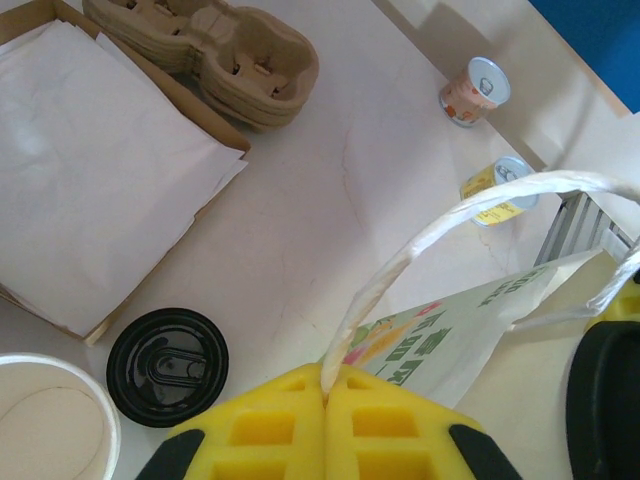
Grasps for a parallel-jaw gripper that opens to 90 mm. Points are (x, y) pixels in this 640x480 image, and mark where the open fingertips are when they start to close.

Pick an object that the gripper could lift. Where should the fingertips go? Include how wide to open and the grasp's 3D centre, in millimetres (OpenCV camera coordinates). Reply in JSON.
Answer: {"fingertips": [[458, 65], [497, 113]], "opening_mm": 90, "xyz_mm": [226, -215, 561]}

